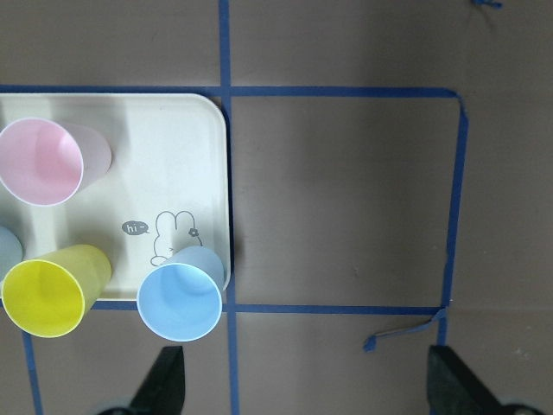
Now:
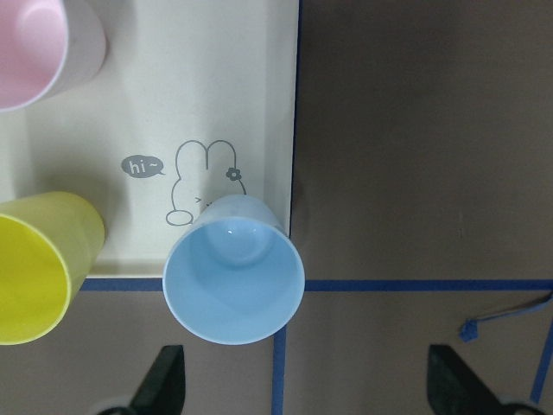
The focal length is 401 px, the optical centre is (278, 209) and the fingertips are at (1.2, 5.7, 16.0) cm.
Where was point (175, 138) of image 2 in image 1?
[155, 210]
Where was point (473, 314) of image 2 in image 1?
[373, 331]
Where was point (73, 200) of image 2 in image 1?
[90, 250]
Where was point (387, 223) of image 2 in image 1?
[301, 264]
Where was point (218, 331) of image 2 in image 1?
[174, 333]
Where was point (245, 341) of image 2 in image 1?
[188, 339]
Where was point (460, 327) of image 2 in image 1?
[363, 341]
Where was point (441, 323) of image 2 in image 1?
[349, 338]
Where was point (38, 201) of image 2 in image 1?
[69, 251]
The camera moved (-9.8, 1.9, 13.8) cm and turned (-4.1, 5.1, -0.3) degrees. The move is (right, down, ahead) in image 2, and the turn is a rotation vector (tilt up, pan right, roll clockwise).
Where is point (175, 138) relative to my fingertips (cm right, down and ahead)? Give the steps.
Match in image 1: (155, 210)
Lens distortion: small
With the camera's turn undone = (155, 210) rotated by (4.1, -5.1, 0.3) degrees = (114, 180)
Parallax in x = 114 - 175 = -61 px
Pixels from centre = 114 - 278 = -164 px
Depth = (focal length * move right - pixels from centre * move ahead) / parallax = (401 * (-9.8) - (-164) * 13.8) / (-61) = (-3929.8 - (-2263.2)) / (-61) = -1666.6 / (-61) = 27.3 cm
Right of the camera = (x - centre x) * depth / focal length = (175 - 278) * 27.3 / 401 = -7.0 cm
Down from the camera = (y - centre y) * depth / focal length = (138 - 209) * 27.3 / 401 = -4.8 cm
Offset = (right, down, depth) - fingertips = (-7.0, -4.8, 27.3) - (1.2, 5.7, 16.0) = (-8.2, -10.5, 11.3) cm
Between the fingers? no
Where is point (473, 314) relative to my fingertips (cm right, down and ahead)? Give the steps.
Match in image 1: (373, 331)
Lens distortion: small
With the camera's turn undone = (373, 331) rotated by (4.1, -5.1, 0.3) degrees = (334, 299)
Parallax in x = 334 - 473 = -139 px
Pixels from centre = 334 - 278 = 56 px
Depth = (focal length * move right - pixels from centre * move ahead) / parallax = (401 * (-9.8) - 56 * 13.8) / (-139) = (-3929.8 - 772.8) / (-139) = -4702.6 / (-139) = 33.8 cm
Right of the camera = (x - centre x) * depth / focal length = (473 - 278) * 33.8 / 401 = 16.4 cm
Down from the camera = (y - centre y) * depth / focal length = (314 - 209) * 33.8 / 401 = 8.9 cm
Offset = (right, down, depth) - fingertips = (16.4, 8.9, 33.8) - (1.2, 5.7, 16.0) = (15.2, 3.2, 17.8) cm
Between the fingers? no
